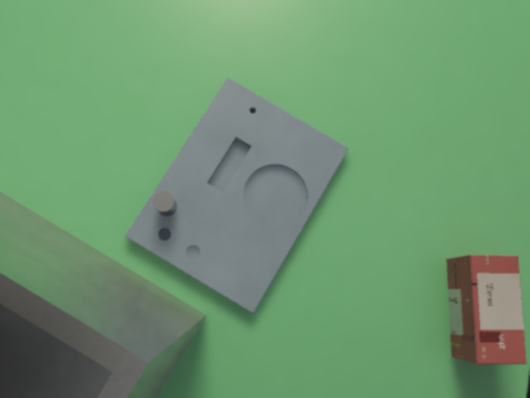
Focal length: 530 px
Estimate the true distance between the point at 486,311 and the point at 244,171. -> 21 centimeters
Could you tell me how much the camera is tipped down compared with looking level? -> 79°
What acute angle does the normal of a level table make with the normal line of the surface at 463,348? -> 90°
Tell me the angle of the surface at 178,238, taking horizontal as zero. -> 0°
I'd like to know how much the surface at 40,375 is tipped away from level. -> 0°
